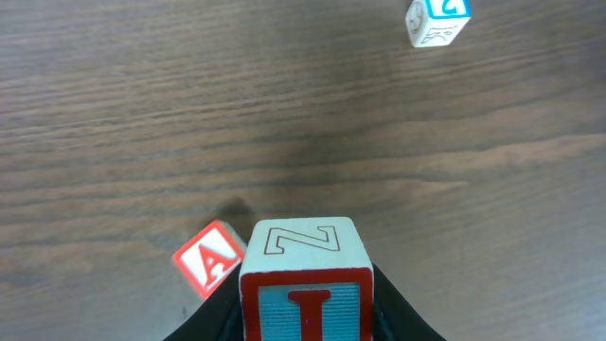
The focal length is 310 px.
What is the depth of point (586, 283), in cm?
19.8
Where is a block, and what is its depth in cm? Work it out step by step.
Location: (306, 270)
Edge pixels: (240, 278), (372, 278)
Size in the image = 372 - 240 = 132 px
True size ~ 3.0 cm
Distance from the camera = focal length * true size / size in the image = 310 * 3.0 / 132 = 7.0 cm
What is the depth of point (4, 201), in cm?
18.6
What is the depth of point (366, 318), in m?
0.071
